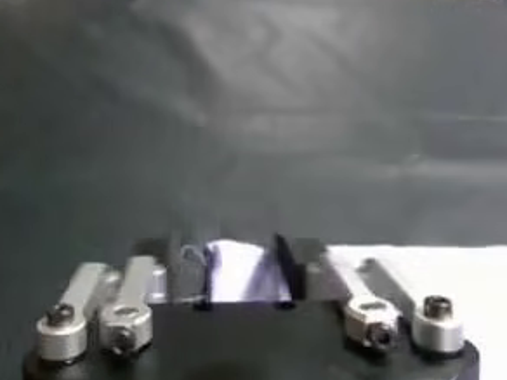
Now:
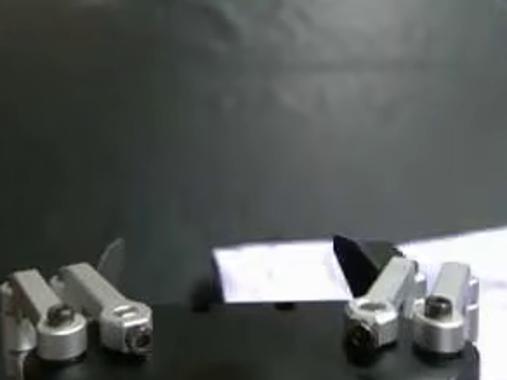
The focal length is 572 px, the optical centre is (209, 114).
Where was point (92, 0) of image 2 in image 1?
out of view
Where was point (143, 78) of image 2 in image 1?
[55, 167]
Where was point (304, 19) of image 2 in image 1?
[316, 64]
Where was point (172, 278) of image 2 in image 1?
out of view
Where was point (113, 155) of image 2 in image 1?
out of view
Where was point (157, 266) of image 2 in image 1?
out of view
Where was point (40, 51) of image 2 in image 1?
out of view
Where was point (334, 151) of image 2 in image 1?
out of view
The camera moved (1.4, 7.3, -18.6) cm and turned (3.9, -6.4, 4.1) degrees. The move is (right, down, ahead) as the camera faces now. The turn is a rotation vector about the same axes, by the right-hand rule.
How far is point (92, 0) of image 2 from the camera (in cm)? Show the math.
Same point in image 1: out of view, so can't triangulate
Depth: about 56.8 cm
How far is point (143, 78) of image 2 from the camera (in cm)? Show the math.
Same point in image 1: (55, 167)
Lens distortion: small
With the camera's turn undone = (55, 167) rotated by (-3.9, 6.4, -4.1) degrees = (126, 213)
Parallax in y = 213 - 78 = 135 px
Pixels from centre = 213 - 114 = 99 px
Depth = (focal length * move down - pixels from centre * move ahead) / parallax = (572 * 7.3 - 99 * (-18.6)) / 135 = (4175.6 - (-1841.4)) / 135 = 6017 / 135 = 44.6 cm
